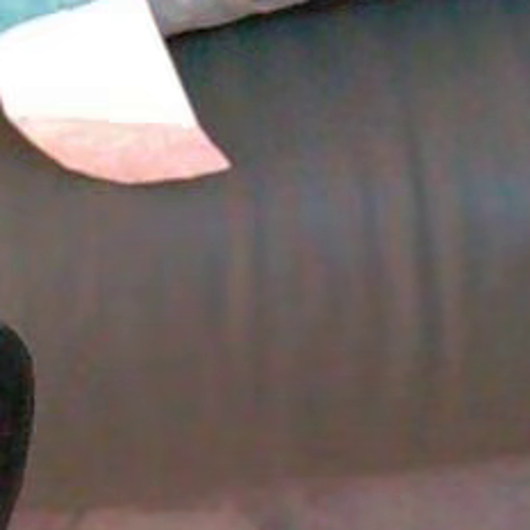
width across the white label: 4.5 cm
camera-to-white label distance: 23.7 cm
